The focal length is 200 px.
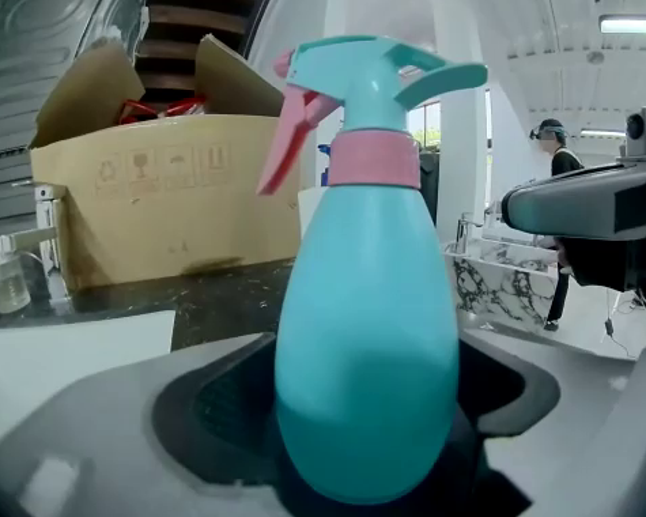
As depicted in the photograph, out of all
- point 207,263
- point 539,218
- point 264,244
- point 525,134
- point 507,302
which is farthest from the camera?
point 525,134

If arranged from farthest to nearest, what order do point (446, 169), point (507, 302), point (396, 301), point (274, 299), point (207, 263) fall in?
point (446, 169), point (507, 302), point (207, 263), point (274, 299), point (396, 301)

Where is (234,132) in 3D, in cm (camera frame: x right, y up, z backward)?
(-15.6, 20.5, -30.3)

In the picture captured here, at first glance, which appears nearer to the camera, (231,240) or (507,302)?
(231,240)

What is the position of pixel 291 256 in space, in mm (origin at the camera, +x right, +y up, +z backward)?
(-69, 4, -454)

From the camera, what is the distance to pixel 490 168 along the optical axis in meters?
4.15

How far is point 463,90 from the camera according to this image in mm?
763

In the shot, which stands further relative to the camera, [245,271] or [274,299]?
[245,271]

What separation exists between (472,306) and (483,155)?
3.023ft

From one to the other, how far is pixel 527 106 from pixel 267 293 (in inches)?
180.99

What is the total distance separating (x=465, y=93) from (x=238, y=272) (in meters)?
1.39

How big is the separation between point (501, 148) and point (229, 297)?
6556 millimetres

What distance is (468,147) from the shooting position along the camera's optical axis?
0.85 m

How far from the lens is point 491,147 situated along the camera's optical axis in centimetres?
393.0

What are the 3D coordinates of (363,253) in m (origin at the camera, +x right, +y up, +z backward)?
(0.010, 0.001, -0.049)

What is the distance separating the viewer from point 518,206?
0.256 ft

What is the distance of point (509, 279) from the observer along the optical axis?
17.64 inches

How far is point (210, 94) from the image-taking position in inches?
16.13

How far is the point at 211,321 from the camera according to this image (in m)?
0.23

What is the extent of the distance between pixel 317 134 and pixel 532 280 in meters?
0.80

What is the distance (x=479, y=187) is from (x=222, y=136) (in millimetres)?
1208

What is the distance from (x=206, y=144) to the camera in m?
0.29

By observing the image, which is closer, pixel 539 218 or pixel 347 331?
pixel 347 331
